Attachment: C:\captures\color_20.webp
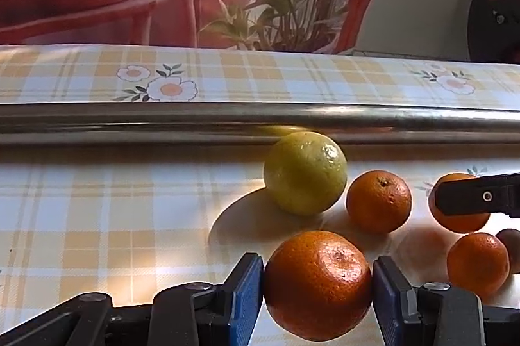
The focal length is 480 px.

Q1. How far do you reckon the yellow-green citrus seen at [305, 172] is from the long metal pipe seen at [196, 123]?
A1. 3.1 inches.

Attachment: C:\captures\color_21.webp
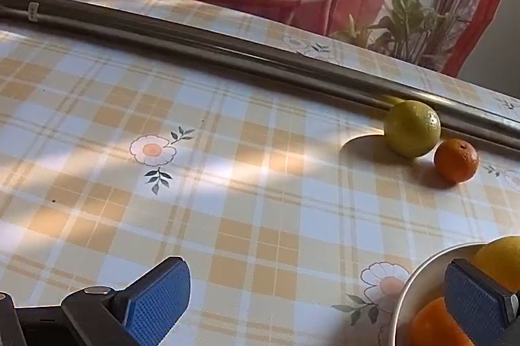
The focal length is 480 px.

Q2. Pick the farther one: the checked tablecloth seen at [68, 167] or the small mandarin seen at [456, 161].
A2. The small mandarin.

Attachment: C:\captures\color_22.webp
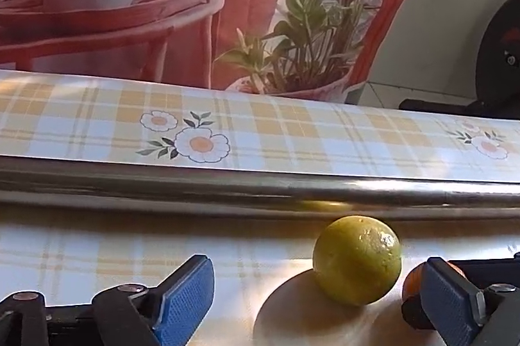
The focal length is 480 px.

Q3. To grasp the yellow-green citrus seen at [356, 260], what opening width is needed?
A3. 1.8 inches.

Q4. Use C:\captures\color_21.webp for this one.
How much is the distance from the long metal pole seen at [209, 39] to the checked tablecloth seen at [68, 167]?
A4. 7.0 inches.

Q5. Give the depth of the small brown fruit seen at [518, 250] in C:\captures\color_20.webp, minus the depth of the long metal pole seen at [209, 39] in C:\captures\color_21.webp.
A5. -5.5 inches.

